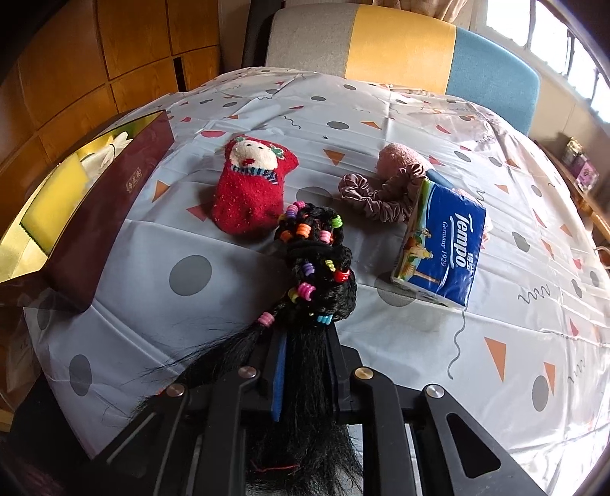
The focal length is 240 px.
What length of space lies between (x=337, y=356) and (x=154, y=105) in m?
0.80

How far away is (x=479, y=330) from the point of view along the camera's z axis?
5.06 inches

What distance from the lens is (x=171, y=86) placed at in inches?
31.69

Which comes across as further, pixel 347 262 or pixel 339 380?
pixel 347 262

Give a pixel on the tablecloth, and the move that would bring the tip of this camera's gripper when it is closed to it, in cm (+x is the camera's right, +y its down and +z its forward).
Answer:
(400,336), offset (5.7, 0.5, -0.2)

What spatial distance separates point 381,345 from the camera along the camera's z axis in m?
0.12

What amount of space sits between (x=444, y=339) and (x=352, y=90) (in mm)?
547

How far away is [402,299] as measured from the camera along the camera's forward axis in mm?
141

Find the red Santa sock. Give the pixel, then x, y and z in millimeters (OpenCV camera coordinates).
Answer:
(251, 187), at (-36, -55, 155)

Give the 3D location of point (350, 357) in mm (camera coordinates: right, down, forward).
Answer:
(19, 37, 90)

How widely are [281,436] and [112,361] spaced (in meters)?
0.12

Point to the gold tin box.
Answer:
[102, 198]

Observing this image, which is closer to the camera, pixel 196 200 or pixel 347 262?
pixel 347 262

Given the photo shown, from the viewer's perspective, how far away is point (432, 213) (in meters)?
0.13

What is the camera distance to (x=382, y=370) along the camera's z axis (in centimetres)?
11.6

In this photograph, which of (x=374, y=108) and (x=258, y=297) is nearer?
(x=258, y=297)

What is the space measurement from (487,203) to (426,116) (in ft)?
1.01

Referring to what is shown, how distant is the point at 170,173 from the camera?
0.22 metres

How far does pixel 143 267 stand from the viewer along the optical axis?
0.473 feet

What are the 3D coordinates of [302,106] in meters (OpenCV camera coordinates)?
(-0.001, -0.275, 0.335)
